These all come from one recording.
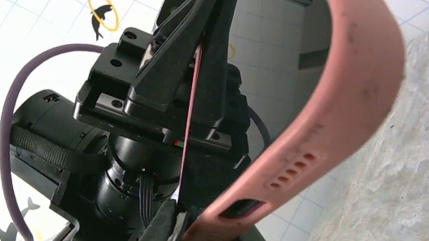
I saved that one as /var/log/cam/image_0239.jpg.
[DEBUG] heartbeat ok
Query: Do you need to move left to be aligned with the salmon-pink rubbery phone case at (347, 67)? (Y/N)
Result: N
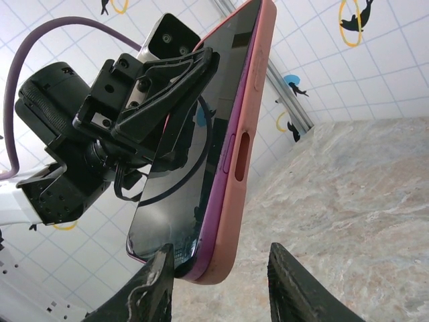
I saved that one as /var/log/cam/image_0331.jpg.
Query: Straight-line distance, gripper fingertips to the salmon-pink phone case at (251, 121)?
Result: About 5.6 cm
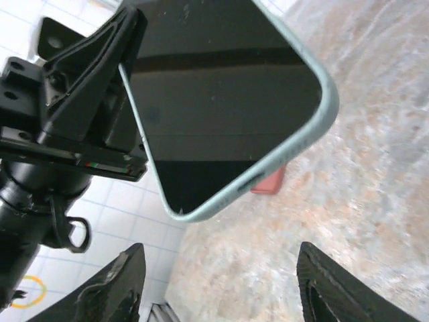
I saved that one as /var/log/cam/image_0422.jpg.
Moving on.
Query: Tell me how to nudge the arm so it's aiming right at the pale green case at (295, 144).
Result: 2.0 cm to the right / 4.5 cm up
